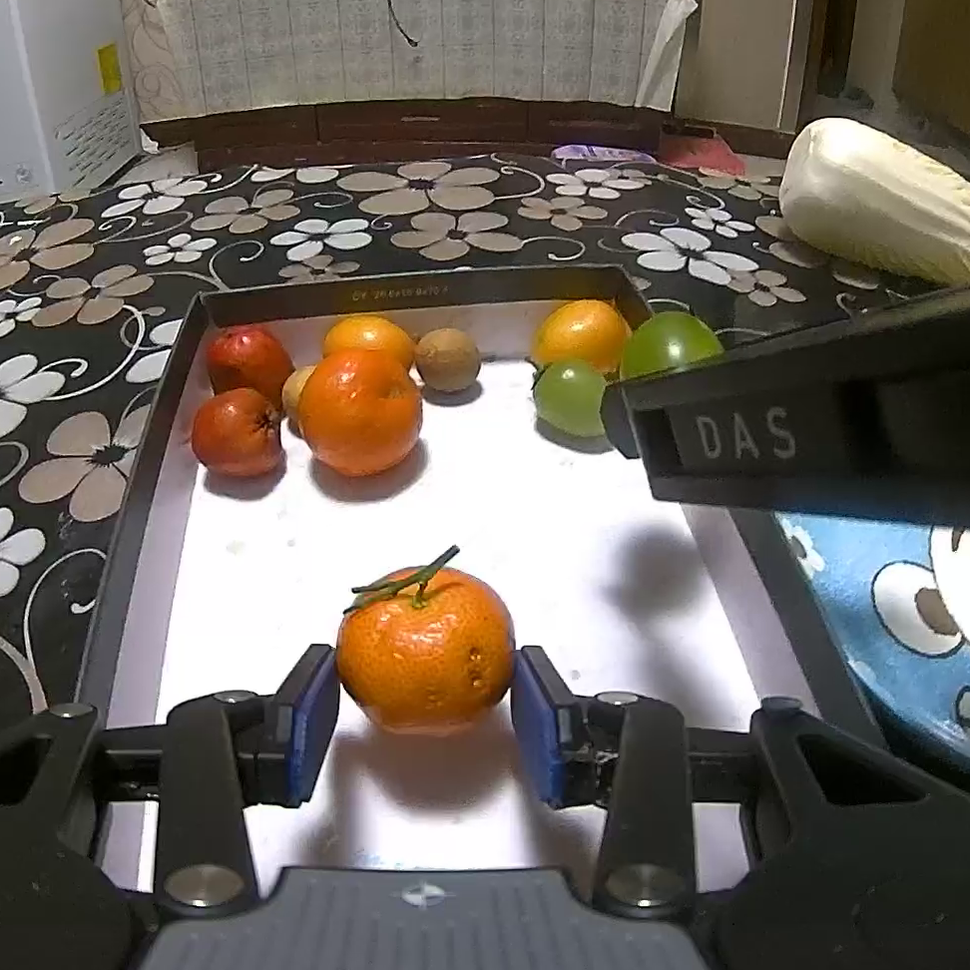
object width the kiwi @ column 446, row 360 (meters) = 0.025
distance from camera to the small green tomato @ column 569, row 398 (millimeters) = 259
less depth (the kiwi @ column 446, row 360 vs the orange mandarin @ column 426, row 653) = orange mandarin
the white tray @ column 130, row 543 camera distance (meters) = 0.194
